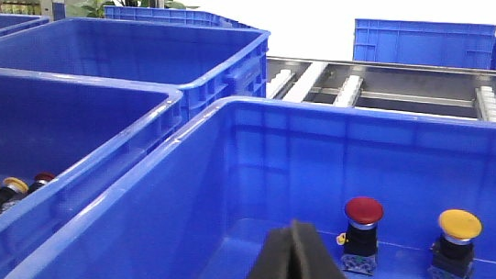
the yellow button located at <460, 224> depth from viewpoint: 16.3in
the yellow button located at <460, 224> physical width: 1.5in
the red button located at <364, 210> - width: 1.5in
